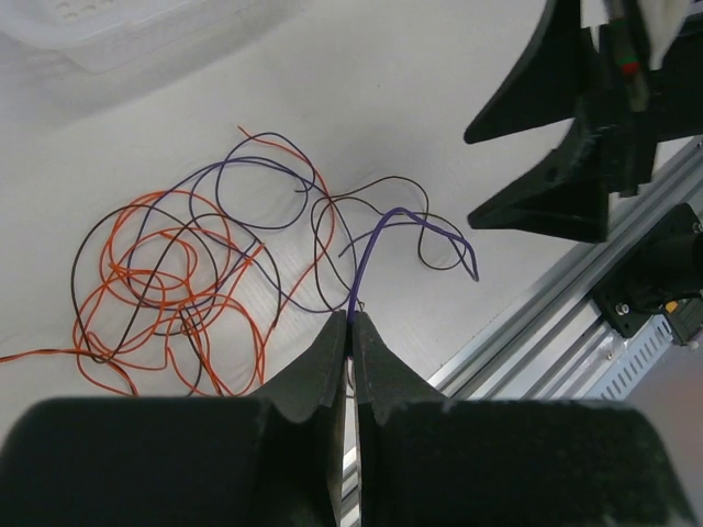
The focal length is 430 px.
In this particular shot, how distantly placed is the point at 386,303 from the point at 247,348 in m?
0.131

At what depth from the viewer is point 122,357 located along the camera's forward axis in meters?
0.328

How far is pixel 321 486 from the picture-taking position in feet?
0.198

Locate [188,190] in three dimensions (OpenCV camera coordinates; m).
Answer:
(-0.139, -0.067, 0.360)

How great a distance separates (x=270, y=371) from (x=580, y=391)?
0.329m

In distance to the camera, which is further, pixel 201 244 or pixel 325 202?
pixel 325 202

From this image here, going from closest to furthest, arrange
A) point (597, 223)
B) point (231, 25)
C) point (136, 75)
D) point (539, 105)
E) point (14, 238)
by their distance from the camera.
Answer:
point (597, 223) < point (539, 105) < point (14, 238) < point (136, 75) < point (231, 25)

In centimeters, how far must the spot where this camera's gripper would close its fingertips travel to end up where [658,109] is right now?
15.6

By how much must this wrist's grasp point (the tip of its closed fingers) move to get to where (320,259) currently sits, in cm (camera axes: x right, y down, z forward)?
(-2.9, -2.7, 23.8)

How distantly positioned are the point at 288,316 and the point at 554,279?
293mm

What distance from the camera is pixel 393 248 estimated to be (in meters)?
0.411

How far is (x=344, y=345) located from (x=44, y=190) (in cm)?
33.0

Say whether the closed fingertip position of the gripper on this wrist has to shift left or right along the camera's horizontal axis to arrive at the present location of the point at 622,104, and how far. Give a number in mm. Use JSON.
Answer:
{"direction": "right", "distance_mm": 113}

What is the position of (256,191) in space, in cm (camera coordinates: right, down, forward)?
(-8.6, -6.9, 37.8)

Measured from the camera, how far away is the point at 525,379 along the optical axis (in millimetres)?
439

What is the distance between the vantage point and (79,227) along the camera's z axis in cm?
33.1

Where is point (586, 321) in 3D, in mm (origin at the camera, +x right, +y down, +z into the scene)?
(256, 56, 473)

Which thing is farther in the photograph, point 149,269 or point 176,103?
point 176,103

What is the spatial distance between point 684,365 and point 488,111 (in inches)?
17.21

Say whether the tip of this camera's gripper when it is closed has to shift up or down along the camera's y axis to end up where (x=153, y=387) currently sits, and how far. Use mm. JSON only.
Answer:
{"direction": "down", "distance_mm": 74}

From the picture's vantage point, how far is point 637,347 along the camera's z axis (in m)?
0.489

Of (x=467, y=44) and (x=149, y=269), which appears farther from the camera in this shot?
(x=467, y=44)

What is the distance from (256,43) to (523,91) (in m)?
0.253

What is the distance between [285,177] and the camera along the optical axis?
1.272 ft

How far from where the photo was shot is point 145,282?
0.340 metres

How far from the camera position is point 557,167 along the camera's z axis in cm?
21.8

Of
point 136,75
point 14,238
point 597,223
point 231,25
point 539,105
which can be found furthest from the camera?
point 231,25
